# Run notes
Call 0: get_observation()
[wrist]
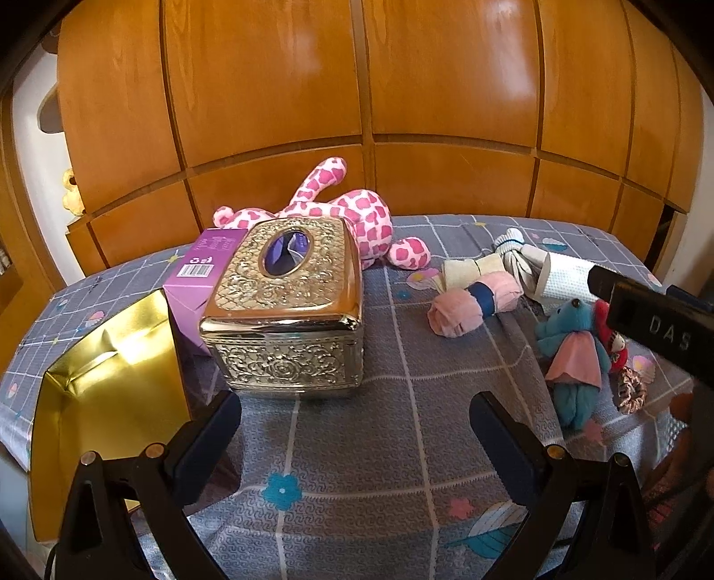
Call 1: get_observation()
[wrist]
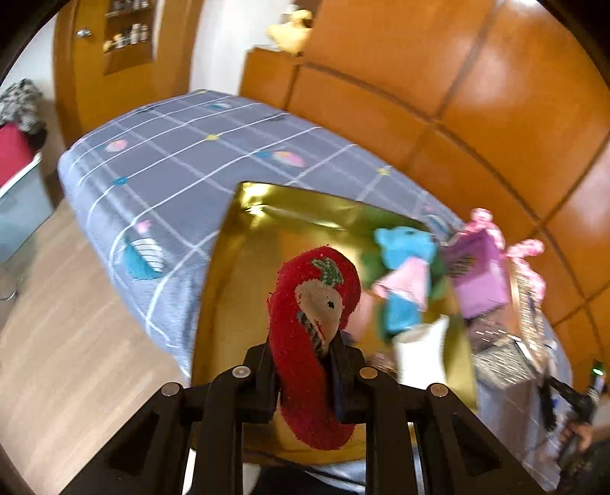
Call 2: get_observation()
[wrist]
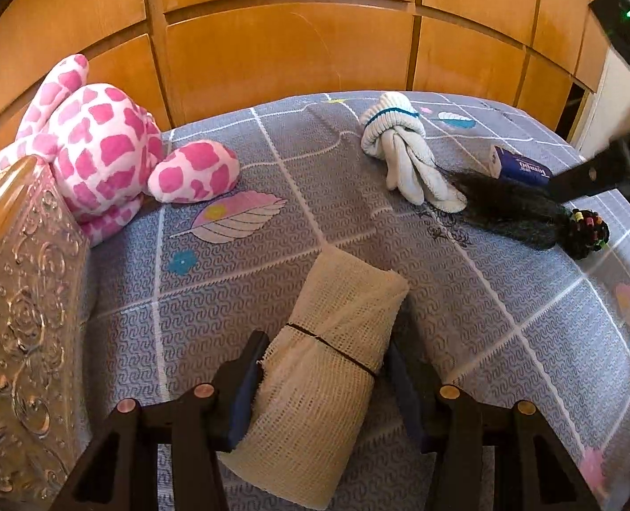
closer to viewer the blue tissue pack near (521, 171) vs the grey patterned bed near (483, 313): The grey patterned bed
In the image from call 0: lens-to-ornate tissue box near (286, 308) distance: 7 inches
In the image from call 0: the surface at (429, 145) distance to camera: 17 inches
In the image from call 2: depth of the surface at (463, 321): 5 inches
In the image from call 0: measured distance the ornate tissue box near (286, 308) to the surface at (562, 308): 10 inches
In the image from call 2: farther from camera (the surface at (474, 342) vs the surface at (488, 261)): The surface at (488, 261)
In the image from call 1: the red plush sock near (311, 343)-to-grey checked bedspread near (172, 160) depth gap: 9 inches
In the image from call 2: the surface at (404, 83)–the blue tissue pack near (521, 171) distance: 12 inches
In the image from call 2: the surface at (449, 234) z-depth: 6 inches
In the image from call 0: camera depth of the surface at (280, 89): 14 inches
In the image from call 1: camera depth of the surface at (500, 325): 8 inches
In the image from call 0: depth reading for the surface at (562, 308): 9 inches
